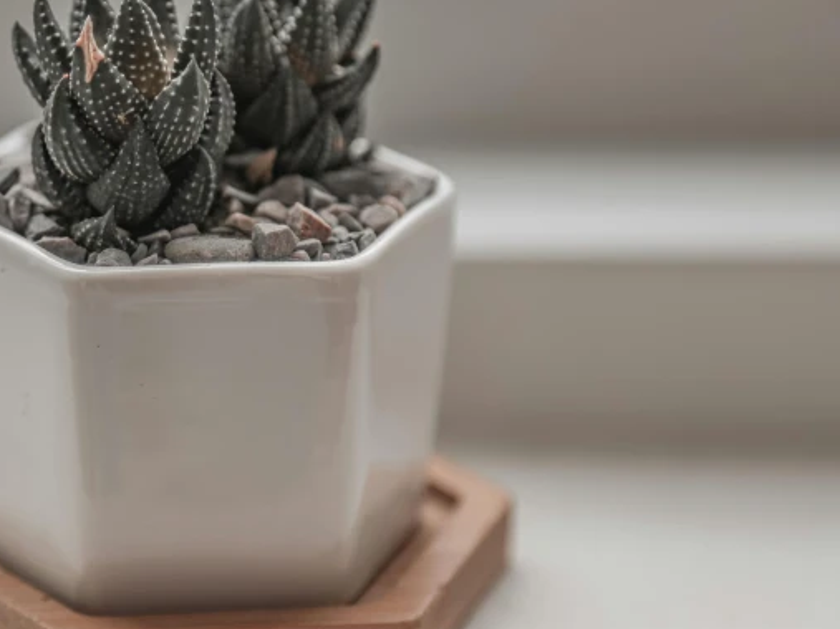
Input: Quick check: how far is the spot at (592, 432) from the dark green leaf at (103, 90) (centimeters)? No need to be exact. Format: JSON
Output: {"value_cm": 15}
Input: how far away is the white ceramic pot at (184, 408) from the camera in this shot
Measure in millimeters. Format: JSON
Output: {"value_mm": 349}
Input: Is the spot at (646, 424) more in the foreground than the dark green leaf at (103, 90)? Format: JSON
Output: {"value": false}
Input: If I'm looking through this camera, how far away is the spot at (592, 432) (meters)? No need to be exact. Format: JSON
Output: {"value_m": 0.45}
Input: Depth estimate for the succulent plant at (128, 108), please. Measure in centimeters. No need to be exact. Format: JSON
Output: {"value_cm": 35}
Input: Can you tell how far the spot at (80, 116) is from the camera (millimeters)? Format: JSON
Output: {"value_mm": 351}
